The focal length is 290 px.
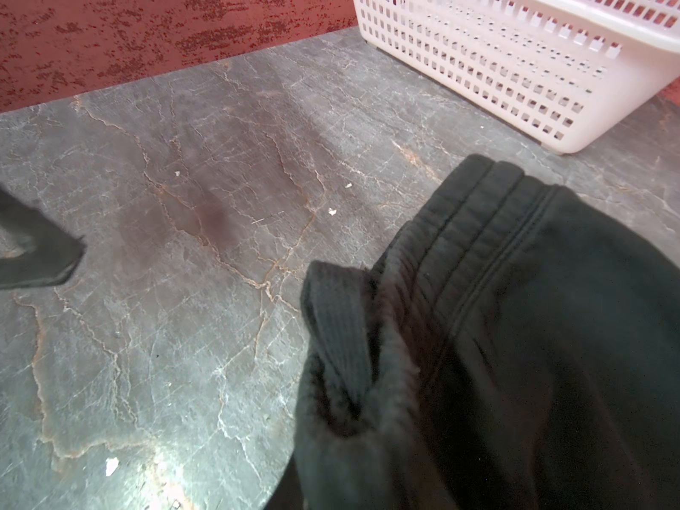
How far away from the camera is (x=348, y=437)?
74mm

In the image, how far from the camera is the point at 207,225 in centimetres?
21.9

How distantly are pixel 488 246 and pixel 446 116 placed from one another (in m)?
0.19

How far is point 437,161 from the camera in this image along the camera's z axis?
0.25 metres

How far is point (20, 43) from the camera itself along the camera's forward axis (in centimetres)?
29.6

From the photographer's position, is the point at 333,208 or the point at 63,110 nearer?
the point at 333,208

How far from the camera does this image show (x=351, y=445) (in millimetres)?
71

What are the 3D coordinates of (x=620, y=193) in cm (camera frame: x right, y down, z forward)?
(23.6, -4.9, 22.8)

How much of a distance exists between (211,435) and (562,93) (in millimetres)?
314

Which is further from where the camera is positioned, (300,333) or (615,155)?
(615,155)

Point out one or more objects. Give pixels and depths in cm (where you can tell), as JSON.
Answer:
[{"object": "black cloth", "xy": [568, 344]}, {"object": "white perforated basket", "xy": [524, 75], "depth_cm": 21.9}]

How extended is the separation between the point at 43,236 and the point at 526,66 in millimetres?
304

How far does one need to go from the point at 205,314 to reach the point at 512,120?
298 millimetres

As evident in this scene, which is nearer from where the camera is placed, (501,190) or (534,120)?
(501,190)

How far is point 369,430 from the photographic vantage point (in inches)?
3.01

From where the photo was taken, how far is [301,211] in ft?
0.73

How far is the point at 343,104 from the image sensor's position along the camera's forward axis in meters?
0.29

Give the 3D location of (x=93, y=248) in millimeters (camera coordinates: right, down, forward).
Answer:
(-174, -5, 210)
